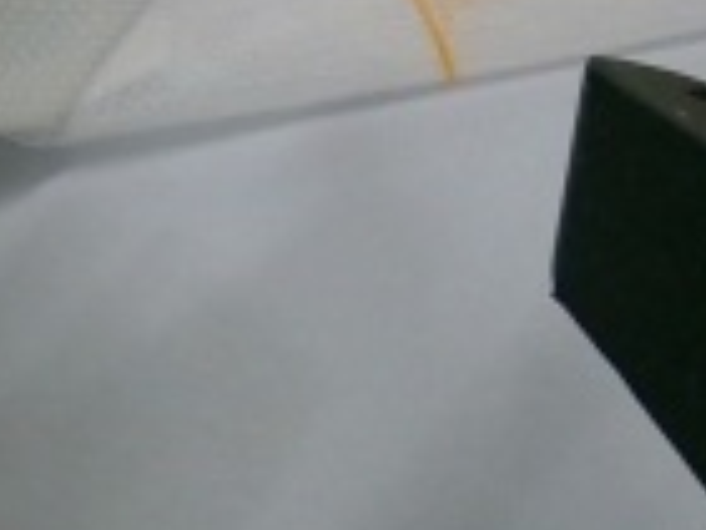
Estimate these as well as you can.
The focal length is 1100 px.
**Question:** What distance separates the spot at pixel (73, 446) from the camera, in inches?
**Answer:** ~5 in

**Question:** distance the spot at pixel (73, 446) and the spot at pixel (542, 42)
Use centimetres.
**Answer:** ~9 cm

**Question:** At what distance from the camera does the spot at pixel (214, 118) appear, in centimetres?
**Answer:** ~14 cm

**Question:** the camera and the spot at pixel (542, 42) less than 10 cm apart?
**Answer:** No

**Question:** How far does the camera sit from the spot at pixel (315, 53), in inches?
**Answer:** ~6 in

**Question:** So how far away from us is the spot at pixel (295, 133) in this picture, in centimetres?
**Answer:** ~14 cm

